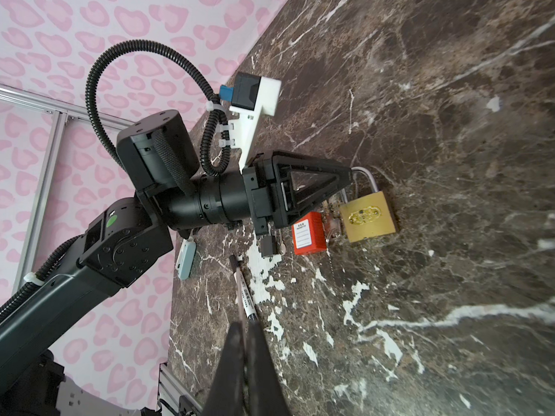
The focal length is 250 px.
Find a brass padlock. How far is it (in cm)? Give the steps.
Pixel: (366, 214)
Edge pixels: (339, 209), (385, 197)
Size in pixels = √((385 - 339)² + (209 - 197)²) = 48 px
Actual size ≈ 5.0 cm
Depth = focal length · actual size / size in pixels = 250 · 5.0 / 48 = 26.0 cm
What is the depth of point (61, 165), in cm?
78.9
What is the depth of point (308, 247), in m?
0.312
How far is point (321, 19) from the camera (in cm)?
38.2
